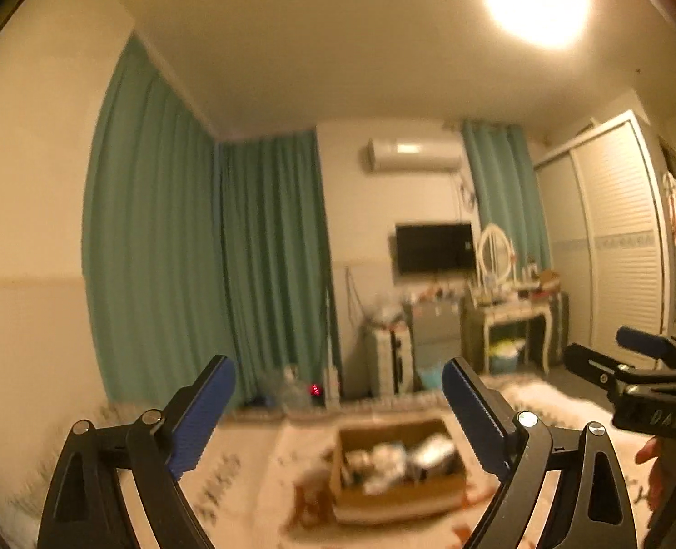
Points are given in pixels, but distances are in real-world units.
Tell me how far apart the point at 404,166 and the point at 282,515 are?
242.4cm

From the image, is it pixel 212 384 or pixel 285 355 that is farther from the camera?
pixel 285 355

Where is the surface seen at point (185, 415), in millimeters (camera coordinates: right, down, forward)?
(-48, 44, 71)

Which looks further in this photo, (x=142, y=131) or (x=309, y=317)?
(x=309, y=317)

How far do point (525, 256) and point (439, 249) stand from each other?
3.064 ft

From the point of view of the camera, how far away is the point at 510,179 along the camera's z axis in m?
2.26

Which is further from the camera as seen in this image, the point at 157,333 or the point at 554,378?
the point at 554,378

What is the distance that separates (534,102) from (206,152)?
296.7 cm

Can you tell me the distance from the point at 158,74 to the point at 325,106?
1.38 m

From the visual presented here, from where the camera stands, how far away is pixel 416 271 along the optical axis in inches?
88.80

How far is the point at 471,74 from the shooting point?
1.56 meters

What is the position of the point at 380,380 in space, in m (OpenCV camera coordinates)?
(0.303, 0.746, 1.862)

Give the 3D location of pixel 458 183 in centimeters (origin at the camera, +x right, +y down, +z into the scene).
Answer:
(111.4, -84.7, 233.7)

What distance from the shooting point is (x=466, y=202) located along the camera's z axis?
2.33 meters

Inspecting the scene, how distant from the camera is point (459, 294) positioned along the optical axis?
2278mm

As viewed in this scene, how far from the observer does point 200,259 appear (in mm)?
1790

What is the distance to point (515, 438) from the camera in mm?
62

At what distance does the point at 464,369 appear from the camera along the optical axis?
97mm

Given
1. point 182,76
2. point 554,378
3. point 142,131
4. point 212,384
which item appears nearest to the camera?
point 212,384

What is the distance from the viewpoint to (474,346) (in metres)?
2.05

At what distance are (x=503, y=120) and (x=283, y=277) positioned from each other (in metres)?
2.68

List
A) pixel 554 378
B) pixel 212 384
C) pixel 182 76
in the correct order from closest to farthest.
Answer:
1. pixel 212 384
2. pixel 182 76
3. pixel 554 378

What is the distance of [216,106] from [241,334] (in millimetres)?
1872
